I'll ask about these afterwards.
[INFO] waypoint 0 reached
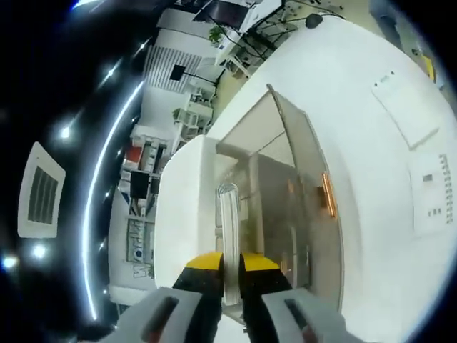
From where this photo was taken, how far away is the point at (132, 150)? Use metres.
Approx. 4.37 m

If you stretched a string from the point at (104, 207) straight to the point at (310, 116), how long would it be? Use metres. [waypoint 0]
Approx. 5.09 m

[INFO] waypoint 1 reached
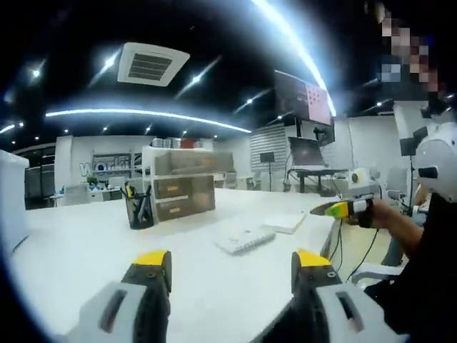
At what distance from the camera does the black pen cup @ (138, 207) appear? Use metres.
Approx. 0.37 m

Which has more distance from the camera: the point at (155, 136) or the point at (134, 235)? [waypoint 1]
The point at (155, 136)

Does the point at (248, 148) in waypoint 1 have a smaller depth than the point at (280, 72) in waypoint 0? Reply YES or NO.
NO

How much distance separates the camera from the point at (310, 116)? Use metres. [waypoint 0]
Approx. 0.29 m

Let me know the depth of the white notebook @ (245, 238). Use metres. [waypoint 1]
Approx. 0.28 m

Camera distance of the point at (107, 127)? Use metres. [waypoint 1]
Approx. 3.39 m

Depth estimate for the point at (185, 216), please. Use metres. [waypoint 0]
Approx. 0.17 m

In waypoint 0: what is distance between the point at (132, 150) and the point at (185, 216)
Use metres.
Approx. 5.53 m

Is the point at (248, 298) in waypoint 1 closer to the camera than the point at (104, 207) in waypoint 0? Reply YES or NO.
YES

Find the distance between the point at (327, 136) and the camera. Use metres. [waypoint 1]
Approx. 1.57 m

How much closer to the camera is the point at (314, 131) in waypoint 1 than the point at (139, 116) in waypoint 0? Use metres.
2.69 m

